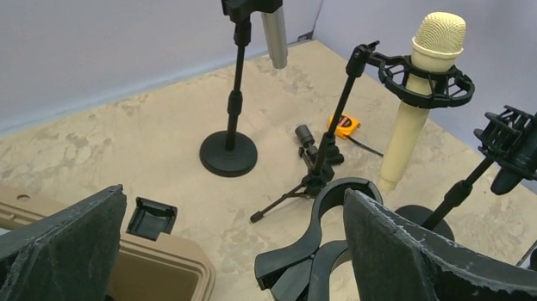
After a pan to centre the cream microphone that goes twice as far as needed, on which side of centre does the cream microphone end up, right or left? left
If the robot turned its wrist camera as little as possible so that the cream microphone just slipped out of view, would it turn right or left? left
